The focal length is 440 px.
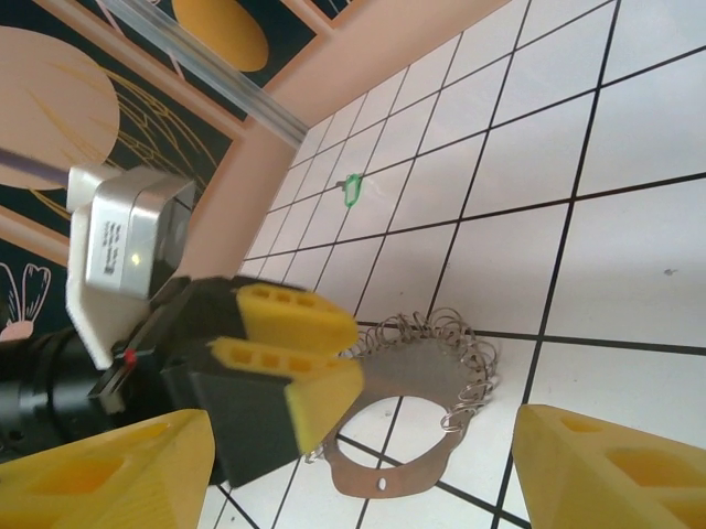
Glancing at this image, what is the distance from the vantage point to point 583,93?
0.33 meters

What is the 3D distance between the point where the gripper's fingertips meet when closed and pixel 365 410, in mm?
268

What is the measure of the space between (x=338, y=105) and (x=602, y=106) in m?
0.56

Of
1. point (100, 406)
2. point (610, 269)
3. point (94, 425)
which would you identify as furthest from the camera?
point (610, 269)

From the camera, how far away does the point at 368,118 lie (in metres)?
0.65

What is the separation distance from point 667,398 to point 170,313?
231 mm

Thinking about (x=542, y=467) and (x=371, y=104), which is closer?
(x=542, y=467)

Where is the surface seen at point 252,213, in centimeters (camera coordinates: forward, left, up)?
(85.6, 19.8, 11.0)

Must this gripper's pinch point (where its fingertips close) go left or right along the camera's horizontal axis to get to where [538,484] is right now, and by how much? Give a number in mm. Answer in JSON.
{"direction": "right", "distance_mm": 33}

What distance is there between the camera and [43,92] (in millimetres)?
681

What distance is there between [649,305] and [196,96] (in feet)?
2.69

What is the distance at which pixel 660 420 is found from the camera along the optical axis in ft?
0.64

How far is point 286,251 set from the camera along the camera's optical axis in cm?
65.1

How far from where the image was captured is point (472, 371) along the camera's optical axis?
28.7 centimetres

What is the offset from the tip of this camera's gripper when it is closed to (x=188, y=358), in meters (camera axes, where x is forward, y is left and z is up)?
(0.074, 0.065, 0.000)

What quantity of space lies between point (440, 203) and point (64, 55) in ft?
2.25

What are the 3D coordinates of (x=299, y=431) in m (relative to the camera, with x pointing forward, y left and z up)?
(0.167, 0.020, -0.062)

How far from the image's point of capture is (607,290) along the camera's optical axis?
244mm

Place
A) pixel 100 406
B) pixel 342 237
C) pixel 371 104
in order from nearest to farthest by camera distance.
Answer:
pixel 100 406 → pixel 342 237 → pixel 371 104

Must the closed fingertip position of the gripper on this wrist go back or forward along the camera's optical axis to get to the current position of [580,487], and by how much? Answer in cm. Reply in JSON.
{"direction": "back", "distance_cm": 2.6}

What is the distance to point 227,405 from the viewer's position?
162 mm

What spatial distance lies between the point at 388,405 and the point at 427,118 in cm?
33.7

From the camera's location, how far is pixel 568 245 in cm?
27.8

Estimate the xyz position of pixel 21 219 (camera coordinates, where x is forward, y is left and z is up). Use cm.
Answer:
(65.6, 50.4, 7.5)

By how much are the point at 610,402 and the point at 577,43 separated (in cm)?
30.5

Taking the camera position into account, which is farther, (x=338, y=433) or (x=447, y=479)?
(x=338, y=433)

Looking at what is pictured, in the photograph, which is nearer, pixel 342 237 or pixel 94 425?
pixel 94 425
